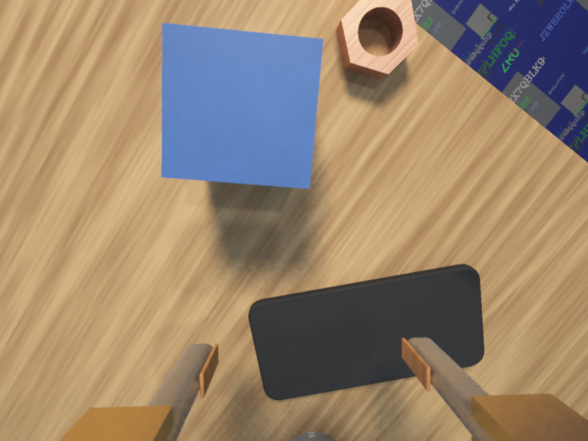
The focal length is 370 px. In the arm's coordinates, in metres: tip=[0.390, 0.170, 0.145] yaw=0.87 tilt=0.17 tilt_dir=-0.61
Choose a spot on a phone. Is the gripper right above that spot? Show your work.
Phone: pixel (364, 330)
Spot straight below the gripper: (300, 279)
Error right in the image ≈ 0.043 m
Error up in the image ≈ -0.034 m
Image right, in the arm's axes = (cos(yaw), sin(yaw)) = (cos(0.87), sin(0.87)) = (0.645, 0.764)
Image up, in the arm's axes = (-sin(yaw), cos(yaw)) = (-0.764, 0.645)
Move = error right * image right + error up * image up = 0.043 * (0.645, 0.764) + (-0.034) * (-0.764, 0.645) = (0.054, 0.011) m
Goal = tip + move = (0.390, 0.170) + (0.054, 0.011) = (0.444, 0.181) m
Distance to move = sqrt(0.054^2 + 0.011^2) = 0.055 m
Lined up (within 0.02 m)? 0.055 >= 0.02, so no
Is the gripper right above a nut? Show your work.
Nut: pixel (397, 27)
Spot straight below the gripper: (300, 279)
Error right in the image ≈ 0.055 m
Error up in the image ≈ 0.155 m
Image right, in the arm's axes = (cos(yaw), sin(yaw)) = (cos(0.87), sin(0.87)) = (0.645, 0.764)
Image up, in the arm's axes = (-sin(yaw), cos(yaw)) = (-0.764, 0.645)
Move = error right * image right + error up * image up = 0.055 * (0.645, 0.764) + 0.155 * (-0.764, 0.645) = (-0.083, 0.142) m
Goal = tip + move = (0.390, 0.170) + (-0.083, 0.142) = (0.307, 0.312) m
Distance to move = sqrt((-0.083)^2 + 0.142^2) = 0.164 m
Lined up (within 0.02 m)? 0.164 >= 0.02, so no
